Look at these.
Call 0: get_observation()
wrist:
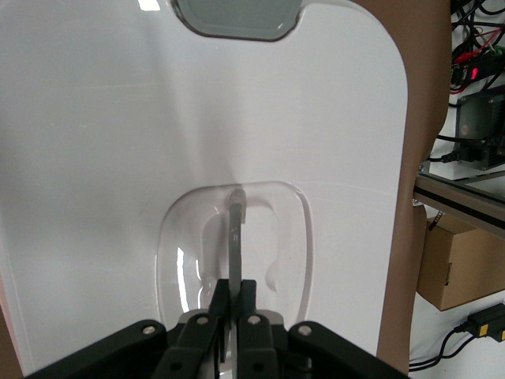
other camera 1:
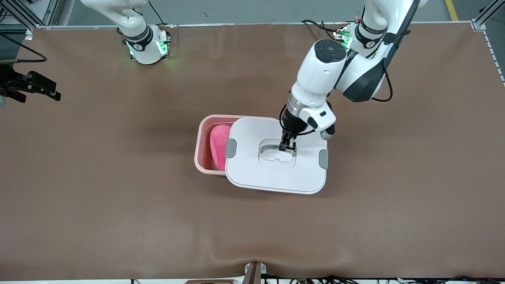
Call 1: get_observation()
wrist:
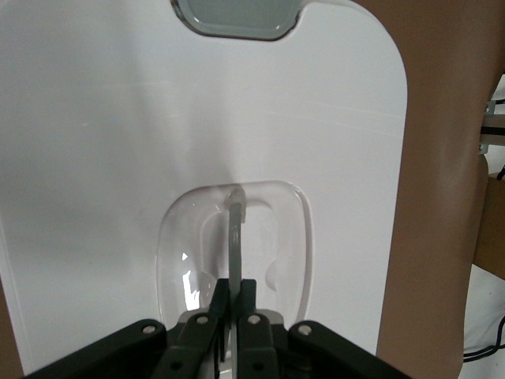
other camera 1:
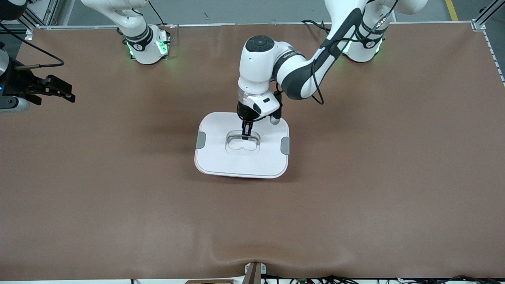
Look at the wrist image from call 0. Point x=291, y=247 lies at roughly 206mm from the camera.
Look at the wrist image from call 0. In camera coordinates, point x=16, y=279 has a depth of 158mm.
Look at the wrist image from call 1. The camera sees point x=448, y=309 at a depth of 552mm.
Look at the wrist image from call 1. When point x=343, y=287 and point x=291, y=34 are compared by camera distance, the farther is point x=343, y=287.
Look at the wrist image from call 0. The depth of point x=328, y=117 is 185mm.
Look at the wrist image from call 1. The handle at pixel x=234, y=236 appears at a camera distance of 166mm.
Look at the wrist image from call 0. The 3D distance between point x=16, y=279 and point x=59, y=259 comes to 22mm.
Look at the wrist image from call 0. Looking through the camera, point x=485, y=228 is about 395mm away.
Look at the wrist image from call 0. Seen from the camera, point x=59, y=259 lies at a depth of 162mm.
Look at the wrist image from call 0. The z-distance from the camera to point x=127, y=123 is 152mm.
